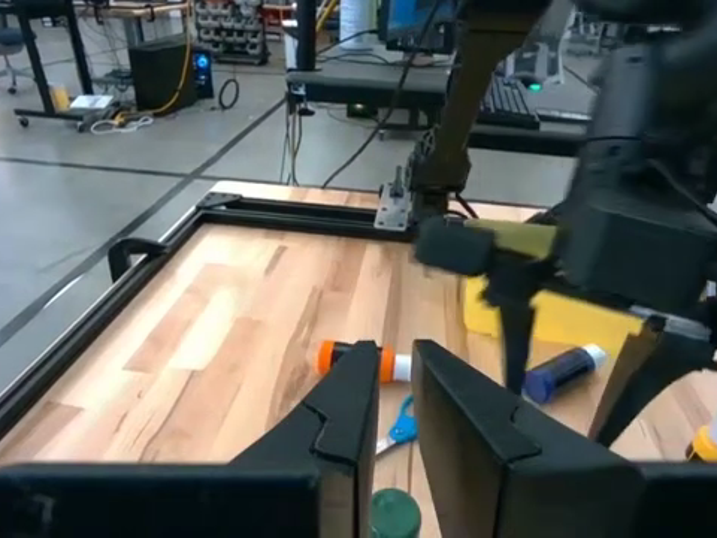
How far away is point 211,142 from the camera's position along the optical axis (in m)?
3.756

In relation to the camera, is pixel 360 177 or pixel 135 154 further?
pixel 135 154

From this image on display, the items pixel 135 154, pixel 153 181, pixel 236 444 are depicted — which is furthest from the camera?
pixel 135 154

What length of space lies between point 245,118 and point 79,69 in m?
1.506

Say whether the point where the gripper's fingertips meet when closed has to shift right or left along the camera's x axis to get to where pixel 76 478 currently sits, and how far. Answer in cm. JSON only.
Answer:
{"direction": "left", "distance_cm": 2.9}

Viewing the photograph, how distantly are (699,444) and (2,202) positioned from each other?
3386 millimetres

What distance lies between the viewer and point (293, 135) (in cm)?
136.1

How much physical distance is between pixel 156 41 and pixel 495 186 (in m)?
3.327

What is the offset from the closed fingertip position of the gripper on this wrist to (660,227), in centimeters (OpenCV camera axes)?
(10.3, -3.5, 7.0)

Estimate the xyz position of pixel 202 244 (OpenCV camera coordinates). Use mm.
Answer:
(-236, -37, 727)

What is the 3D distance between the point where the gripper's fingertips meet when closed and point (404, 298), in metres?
0.525

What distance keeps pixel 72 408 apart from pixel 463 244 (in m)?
0.413

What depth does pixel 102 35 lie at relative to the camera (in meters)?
4.733

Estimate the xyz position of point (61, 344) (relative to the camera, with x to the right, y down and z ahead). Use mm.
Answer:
(-314, 80, 504)

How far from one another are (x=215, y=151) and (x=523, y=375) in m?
3.656

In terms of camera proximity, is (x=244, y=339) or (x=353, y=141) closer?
(x=244, y=339)

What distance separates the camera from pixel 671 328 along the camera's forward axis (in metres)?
0.232

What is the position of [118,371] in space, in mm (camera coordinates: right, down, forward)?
(-250, 107, 499)

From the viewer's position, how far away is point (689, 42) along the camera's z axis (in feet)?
0.666

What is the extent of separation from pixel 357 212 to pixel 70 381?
1.579 feet

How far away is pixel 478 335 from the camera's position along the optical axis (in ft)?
1.883

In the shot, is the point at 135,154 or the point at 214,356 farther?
the point at 135,154

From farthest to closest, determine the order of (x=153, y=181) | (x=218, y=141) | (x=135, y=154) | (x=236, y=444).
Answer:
(x=218, y=141)
(x=135, y=154)
(x=153, y=181)
(x=236, y=444)

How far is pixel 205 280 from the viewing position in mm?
650

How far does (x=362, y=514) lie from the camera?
6.9 centimetres

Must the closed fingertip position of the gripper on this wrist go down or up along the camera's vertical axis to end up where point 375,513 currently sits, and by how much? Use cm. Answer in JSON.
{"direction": "down", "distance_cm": 12.1}

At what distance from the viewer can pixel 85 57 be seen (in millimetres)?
4217
